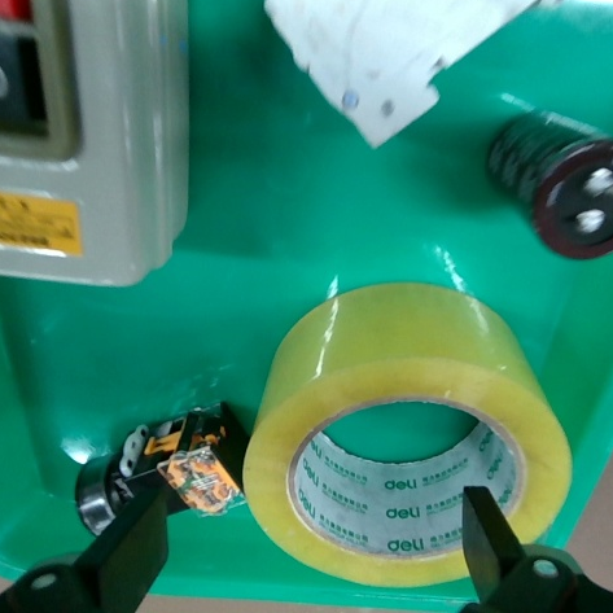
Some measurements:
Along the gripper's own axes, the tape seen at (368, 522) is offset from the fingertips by 0.7 in right, 1.1 in down and 1.3 in forward.
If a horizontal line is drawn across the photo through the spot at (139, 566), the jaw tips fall above it.
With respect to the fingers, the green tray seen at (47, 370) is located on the left.
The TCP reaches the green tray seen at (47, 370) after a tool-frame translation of 4.5 in left, 1.3 in up and 1.8 in forward.
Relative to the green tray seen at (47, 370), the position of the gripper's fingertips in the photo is lower.
